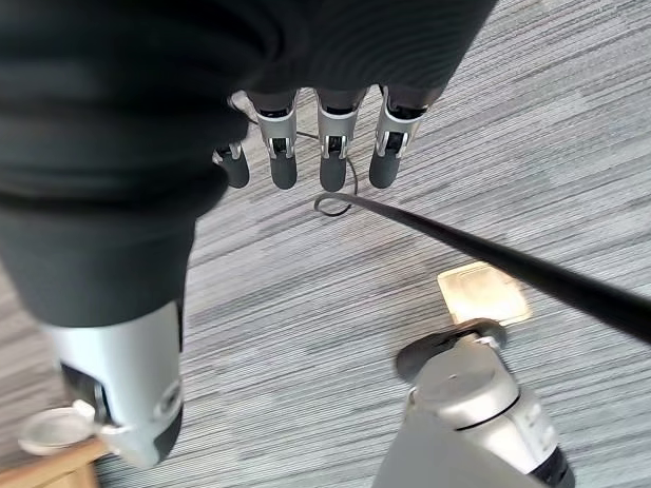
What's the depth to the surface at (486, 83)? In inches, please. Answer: The depth is 23 inches.
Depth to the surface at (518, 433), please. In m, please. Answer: Around 0.25 meters.
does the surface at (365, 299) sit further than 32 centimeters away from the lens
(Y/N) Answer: Y
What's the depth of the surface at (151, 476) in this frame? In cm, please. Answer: 63 centimeters, roughly.
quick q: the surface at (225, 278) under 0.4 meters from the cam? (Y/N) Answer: N
